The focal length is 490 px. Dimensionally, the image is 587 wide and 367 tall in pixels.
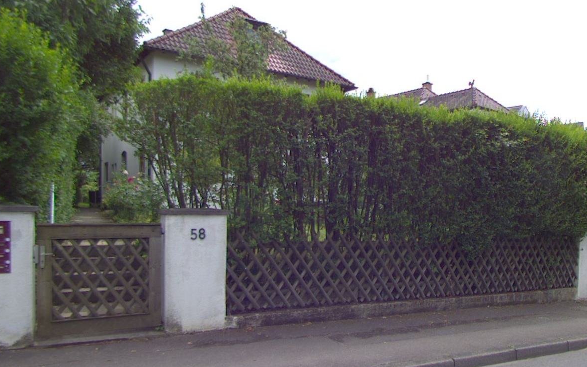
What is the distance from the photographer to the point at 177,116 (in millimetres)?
5976

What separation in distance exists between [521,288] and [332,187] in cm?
458

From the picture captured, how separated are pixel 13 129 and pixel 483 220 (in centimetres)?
667

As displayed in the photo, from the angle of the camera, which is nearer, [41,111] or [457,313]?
[41,111]

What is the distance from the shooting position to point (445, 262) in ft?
26.1

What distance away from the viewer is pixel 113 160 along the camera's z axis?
26594 millimetres

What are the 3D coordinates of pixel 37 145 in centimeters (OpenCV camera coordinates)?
(-265, -37, 544)

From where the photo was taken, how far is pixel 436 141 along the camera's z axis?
7.05 meters

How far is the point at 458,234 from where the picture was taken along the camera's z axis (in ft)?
25.5

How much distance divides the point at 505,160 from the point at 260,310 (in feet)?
15.5

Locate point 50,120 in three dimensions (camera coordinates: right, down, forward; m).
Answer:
(-2.55, -0.63, 5.53)

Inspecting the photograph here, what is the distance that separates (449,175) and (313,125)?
2.16m

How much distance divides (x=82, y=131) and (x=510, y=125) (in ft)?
20.6

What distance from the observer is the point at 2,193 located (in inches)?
220

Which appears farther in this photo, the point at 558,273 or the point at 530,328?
the point at 558,273

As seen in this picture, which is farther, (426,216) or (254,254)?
(426,216)

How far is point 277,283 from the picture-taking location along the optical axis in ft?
20.6

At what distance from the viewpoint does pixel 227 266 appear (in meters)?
6.04

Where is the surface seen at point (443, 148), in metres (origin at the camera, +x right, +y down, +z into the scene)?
(2.28, -0.51, 7.31)

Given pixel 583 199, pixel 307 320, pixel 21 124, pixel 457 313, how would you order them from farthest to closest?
pixel 583 199 → pixel 457 313 → pixel 307 320 → pixel 21 124

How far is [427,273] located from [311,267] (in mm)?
2061

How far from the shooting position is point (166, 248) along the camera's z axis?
5.72m

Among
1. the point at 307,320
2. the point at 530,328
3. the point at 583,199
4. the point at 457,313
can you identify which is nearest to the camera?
the point at 307,320
